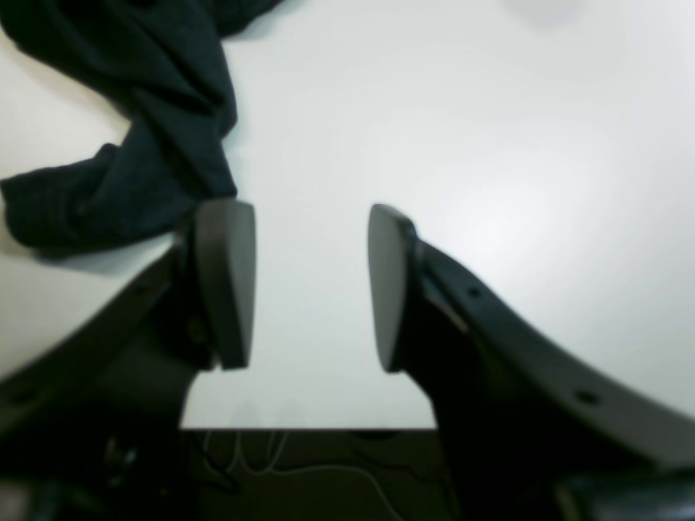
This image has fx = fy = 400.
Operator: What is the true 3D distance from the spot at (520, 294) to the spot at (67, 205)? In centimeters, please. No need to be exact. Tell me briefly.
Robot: Going straight from the spot at (520, 294) to the spot at (67, 205) covers 22 cm.
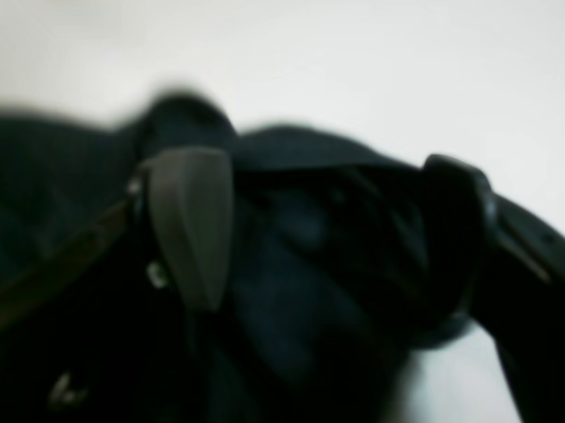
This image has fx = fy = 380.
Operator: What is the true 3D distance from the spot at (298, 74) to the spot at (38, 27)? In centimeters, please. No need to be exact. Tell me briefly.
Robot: Going straight from the spot at (298, 74) to the spot at (38, 27) covers 14 cm.
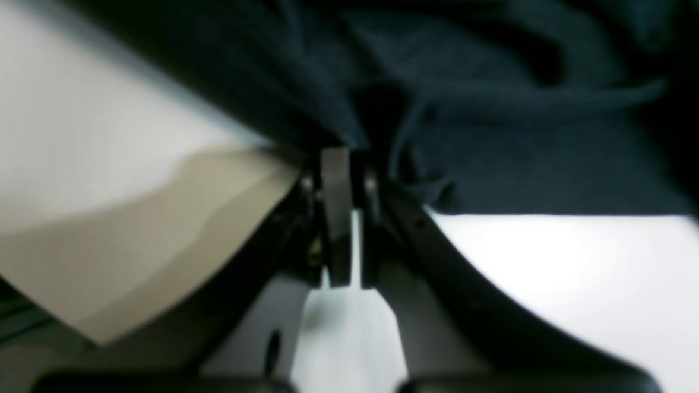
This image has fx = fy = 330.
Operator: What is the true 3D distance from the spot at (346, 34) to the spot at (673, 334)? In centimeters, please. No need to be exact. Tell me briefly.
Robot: Going straight from the spot at (346, 34) to the spot at (673, 334) covers 20 cm.
